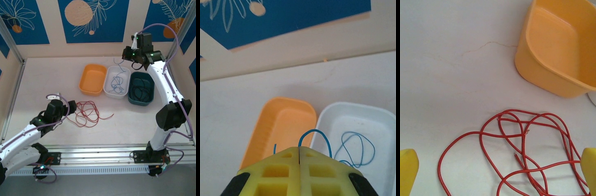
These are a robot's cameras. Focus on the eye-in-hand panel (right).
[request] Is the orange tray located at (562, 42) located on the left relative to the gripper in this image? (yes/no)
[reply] No.
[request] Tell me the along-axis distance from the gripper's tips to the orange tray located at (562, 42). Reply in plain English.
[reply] Approximately 31.6 cm.
